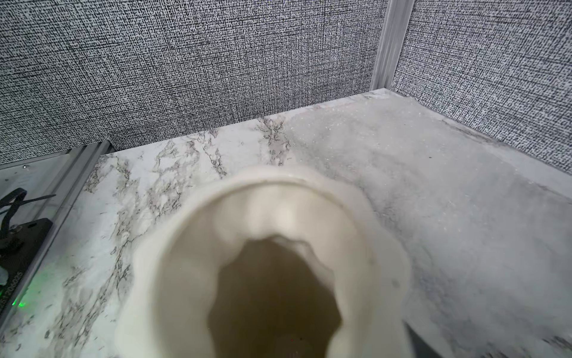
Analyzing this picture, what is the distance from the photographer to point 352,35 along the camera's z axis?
1.670 feet

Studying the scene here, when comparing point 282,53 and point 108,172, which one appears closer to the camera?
point 108,172

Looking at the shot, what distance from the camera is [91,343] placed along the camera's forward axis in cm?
18.8

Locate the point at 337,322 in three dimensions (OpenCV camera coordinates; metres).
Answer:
(0.035, 0.081, 0.117)

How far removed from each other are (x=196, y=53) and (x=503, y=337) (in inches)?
22.61

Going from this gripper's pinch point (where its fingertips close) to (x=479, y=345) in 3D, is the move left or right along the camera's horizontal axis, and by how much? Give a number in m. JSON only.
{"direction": "right", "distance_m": 0.164}

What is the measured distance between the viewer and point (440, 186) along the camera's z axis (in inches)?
11.43

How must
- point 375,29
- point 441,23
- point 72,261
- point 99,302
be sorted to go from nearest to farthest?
1. point 99,302
2. point 72,261
3. point 441,23
4. point 375,29

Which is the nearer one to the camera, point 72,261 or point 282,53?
point 72,261

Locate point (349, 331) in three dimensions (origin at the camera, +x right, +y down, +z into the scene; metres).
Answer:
(0.028, 0.058, 0.079)

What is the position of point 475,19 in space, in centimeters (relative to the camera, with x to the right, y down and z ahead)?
(37.3, -27.0, 37.7)

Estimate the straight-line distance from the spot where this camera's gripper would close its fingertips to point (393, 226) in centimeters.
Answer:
21.1

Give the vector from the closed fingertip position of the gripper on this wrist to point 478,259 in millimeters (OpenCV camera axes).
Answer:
(210, 34, 116)

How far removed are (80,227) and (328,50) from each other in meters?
0.597

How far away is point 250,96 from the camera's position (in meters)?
0.510

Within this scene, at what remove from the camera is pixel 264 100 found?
0.527 m

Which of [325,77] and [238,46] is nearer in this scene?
[238,46]

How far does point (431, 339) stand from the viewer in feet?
0.552

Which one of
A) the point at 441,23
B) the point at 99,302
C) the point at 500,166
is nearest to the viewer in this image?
the point at 99,302

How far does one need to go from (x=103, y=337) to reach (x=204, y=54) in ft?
1.487

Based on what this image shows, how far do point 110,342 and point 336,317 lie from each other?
21.5 centimetres

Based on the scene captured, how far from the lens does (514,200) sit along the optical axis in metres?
0.261

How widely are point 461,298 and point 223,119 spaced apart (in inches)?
20.43

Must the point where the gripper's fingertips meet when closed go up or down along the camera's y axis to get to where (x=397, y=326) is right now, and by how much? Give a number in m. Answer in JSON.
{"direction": "down", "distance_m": 0.073}

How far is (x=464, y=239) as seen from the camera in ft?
0.752

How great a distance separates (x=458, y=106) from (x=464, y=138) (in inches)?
4.52

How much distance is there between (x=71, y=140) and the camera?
1.429 ft
